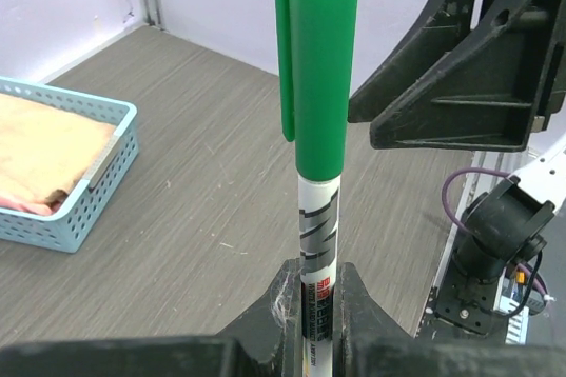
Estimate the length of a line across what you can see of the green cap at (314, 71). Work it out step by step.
Real size ≈ 1.4 cm
Edges: (279, 68), (349, 74)
Size in the image = √((349 - 279)² + (74 - 68)²) = 70 px
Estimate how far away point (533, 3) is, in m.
0.184
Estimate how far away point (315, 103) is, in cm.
7.8
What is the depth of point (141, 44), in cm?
79.6
